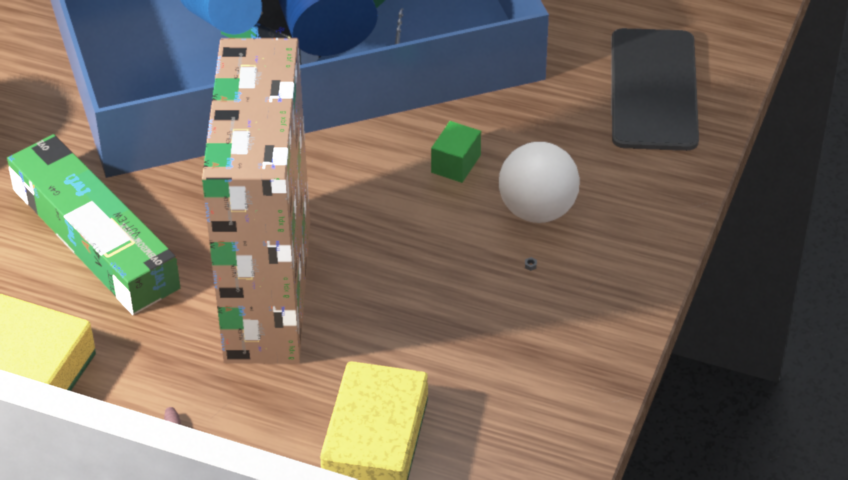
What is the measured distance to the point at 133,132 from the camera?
5.574ft

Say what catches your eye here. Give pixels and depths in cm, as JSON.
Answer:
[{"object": "block", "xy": [455, 151], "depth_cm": 170.1}, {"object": "box", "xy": [94, 224], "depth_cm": 163.1}]

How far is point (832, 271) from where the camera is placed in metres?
2.81

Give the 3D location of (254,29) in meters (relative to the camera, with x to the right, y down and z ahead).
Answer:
(-0.152, -0.189, 1.815)

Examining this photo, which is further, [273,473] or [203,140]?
[203,140]

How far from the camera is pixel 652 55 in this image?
5.967 feet

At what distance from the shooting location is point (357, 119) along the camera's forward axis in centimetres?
177.0

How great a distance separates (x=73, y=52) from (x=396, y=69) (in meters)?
0.28

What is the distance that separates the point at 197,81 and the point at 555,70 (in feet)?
1.05

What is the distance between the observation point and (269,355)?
1571 mm

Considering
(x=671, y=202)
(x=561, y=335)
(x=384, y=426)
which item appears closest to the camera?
(x=384, y=426)

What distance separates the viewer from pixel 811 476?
256.2 centimetres

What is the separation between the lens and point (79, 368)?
1562 mm

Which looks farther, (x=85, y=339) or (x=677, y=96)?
(x=677, y=96)

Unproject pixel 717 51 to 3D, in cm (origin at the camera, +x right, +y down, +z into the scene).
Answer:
(26.6, -17.1, 183.5)

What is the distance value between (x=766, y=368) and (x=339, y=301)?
1.17 m

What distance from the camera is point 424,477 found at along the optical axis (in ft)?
4.92

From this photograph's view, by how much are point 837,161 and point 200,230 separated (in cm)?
151.3
